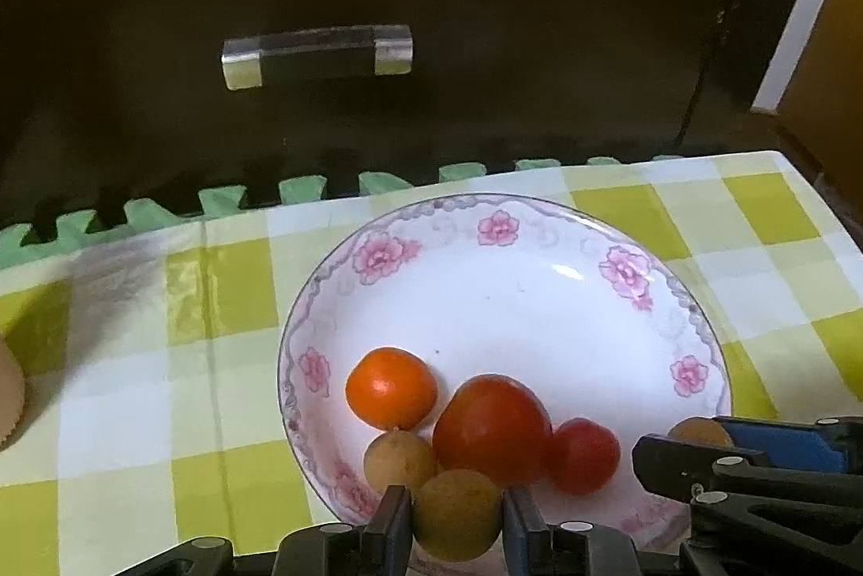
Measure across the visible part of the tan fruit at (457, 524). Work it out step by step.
True span ≈ 2.4 cm
Opposite edges: (457, 469), (457, 562)
Apparent span = 562 − 469 = 93 px
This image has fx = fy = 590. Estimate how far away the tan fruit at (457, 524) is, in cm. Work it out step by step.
Distance from the camera = focal length × true span / apparent span = 590 × 2.4 / 93 = 15.2 cm
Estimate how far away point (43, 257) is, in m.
0.268
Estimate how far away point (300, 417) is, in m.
0.210
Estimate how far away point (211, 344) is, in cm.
25.5
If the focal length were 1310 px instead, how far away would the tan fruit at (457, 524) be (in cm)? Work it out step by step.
Distance from the camera = focal length × true span / apparent span = 1310 × 2.4 / 93 = 33.8 cm
